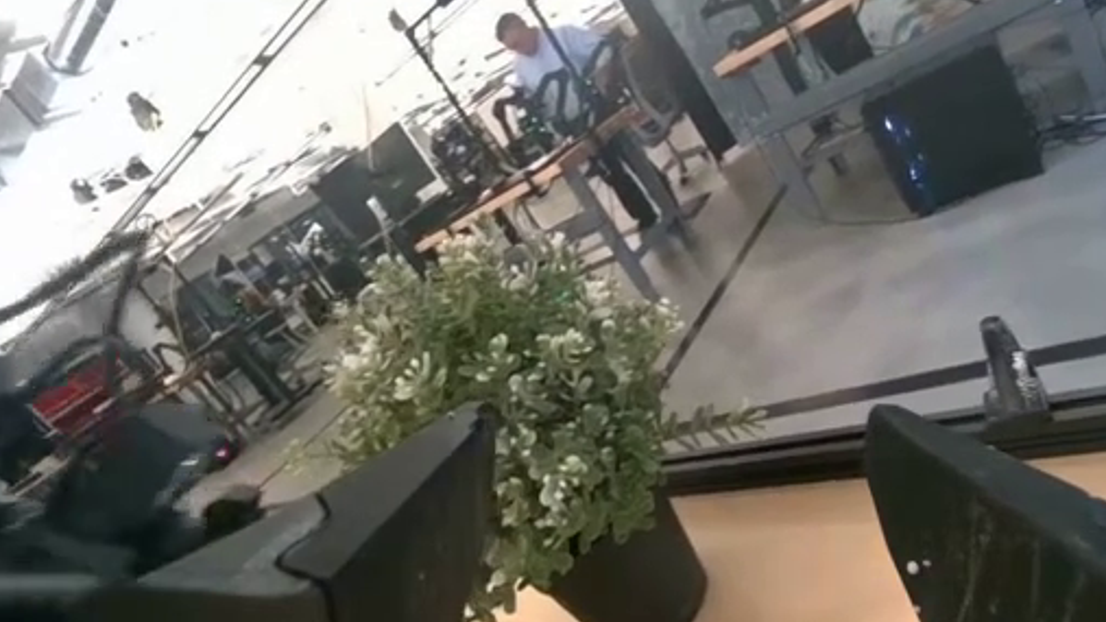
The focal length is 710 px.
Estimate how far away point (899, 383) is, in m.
1.632
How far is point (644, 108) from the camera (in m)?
3.123
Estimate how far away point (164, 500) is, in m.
0.315
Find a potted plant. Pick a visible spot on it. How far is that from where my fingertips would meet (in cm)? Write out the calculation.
Where the fingertips would meet: pixel (694, 440), depth ~ 10.9 cm
Potted plant: pixel (511, 335), depth ~ 29.0 cm
Ahead = object depth - fingertip depth = 29.0 - 10.9 = 18.1 cm
Right of the fingertips ~ -5.8 cm
Down from the fingertips ~ -1.2 cm
Straight-line distance = sqrt(ahead**2 + right**2 + down**2) = sqrt(18.1**2 + (-5.8)**2 + (-1.2)**2) = 19.0 cm
